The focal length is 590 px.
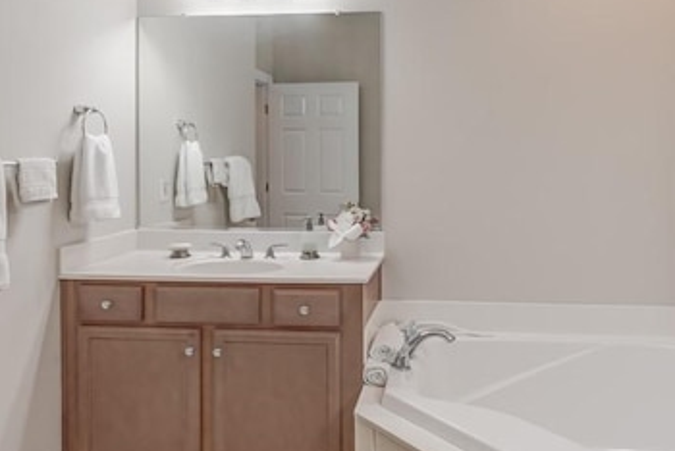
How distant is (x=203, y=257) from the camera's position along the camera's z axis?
280cm

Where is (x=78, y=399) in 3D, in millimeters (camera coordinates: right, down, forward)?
(-979, 656, 2469)

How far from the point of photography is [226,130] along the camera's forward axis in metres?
2.80

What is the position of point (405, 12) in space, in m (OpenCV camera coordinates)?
(0.31, -0.95, 2.55)

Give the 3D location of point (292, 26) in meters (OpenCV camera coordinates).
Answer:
(-0.20, -0.92, 2.67)

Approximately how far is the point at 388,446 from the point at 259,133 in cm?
151

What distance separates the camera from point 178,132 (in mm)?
2846

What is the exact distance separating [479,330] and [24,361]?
5.74ft

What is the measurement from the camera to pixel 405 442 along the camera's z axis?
5.76ft

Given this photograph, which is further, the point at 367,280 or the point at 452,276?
the point at 452,276

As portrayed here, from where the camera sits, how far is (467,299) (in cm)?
263

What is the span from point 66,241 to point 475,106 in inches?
68.9

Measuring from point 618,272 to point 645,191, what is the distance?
0.37 meters

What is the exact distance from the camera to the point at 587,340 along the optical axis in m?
2.43

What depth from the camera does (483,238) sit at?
259 centimetres

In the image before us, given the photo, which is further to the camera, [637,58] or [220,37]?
[220,37]

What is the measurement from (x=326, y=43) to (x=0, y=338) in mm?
1670

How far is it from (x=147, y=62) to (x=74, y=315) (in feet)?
3.92

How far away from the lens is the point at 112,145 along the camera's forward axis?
2690 millimetres

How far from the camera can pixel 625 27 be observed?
7.72 feet
